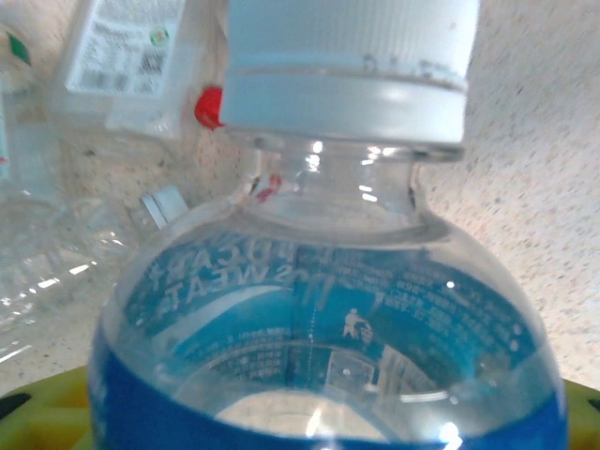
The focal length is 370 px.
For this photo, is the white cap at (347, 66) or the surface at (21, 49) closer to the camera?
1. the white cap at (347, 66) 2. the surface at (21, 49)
1. the white cap at (347, 66)
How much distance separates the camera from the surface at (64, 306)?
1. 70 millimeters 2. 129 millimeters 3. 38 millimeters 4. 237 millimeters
4. 237 millimeters
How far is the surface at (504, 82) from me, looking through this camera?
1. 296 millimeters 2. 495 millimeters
1. 296 millimeters
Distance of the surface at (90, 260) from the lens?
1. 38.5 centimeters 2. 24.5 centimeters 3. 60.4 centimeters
2. 24.5 centimeters
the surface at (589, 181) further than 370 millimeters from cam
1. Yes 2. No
2. No
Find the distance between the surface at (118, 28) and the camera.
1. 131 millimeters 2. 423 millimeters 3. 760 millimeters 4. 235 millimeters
4. 235 millimeters
